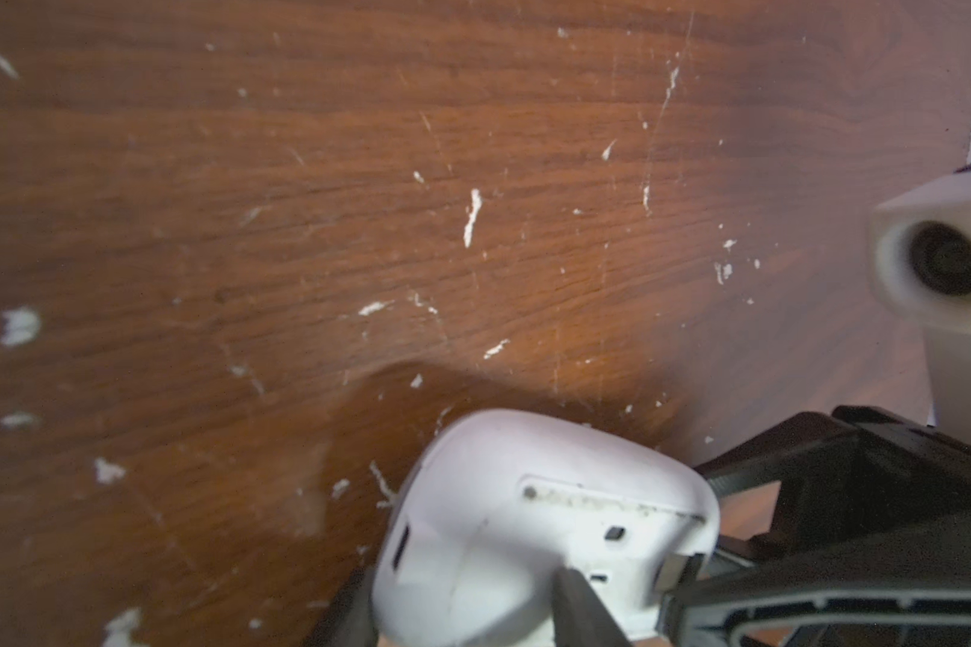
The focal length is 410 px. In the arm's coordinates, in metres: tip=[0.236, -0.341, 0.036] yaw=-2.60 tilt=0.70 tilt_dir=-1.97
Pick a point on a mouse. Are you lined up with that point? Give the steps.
Mouse: pixel (508, 518)
Where the gripper would land, going straight down: (461, 566)
Error right in the picture ≈ 0.005 m
Error up in the picture ≈ 0.014 m
Picture right, in the arm's axes = (cos(yaw), sin(yaw)) = (cos(-2.60), sin(-2.60)) = (-0.857, -0.516)
Picture up, in the arm's axes = (-sin(yaw), cos(yaw)) = (0.516, -0.857)
Move = error right * picture right + error up * picture up = 0.005 * (-0.857, -0.516) + 0.014 * (0.516, -0.857) = (0.003, -0.015) m
Target = tip + move = (0.236, -0.341) + (0.003, -0.015) = (0.239, -0.356) m
Length of the move = sqrt(0.003^2 + (-0.015)^2) = 0.015 m
Lined up (within 0.02 m)? 0.015 < 0.02, so yes
